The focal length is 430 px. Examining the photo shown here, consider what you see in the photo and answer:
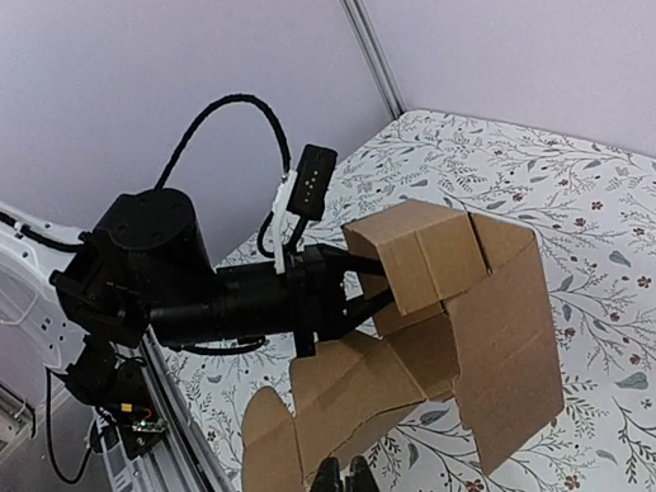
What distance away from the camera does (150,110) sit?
67.5 cm

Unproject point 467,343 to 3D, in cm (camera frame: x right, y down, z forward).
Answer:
(5.3, 3.7, 15.6)

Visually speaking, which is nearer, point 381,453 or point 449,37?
point 381,453

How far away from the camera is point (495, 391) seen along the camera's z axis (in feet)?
0.541

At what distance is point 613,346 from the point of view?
1.187 ft

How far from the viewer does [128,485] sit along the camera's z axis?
484mm

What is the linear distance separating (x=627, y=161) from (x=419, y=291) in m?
0.516

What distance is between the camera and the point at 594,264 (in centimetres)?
44.0

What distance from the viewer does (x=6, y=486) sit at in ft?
1.869

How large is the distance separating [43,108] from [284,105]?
1.472 feet

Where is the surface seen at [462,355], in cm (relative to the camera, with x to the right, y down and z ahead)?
(5.1, 4.2, 15.5)

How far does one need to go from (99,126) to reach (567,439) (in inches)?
30.31

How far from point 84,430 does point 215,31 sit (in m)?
0.721

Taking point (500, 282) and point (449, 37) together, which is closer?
point (500, 282)

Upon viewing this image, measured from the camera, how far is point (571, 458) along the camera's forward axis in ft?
1.012

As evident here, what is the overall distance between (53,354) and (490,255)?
508mm

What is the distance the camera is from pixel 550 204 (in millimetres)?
539

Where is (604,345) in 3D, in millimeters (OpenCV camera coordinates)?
(279, 100, 368)

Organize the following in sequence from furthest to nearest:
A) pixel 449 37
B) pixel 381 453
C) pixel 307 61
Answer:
pixel 307 61 → pixel 449 37 → pixel 381 453

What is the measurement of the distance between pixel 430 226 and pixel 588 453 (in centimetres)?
27.1

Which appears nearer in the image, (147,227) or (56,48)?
(147,227)

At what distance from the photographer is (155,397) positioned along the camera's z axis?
585 mm

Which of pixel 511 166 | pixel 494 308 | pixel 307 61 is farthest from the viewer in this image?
pixel 307 61
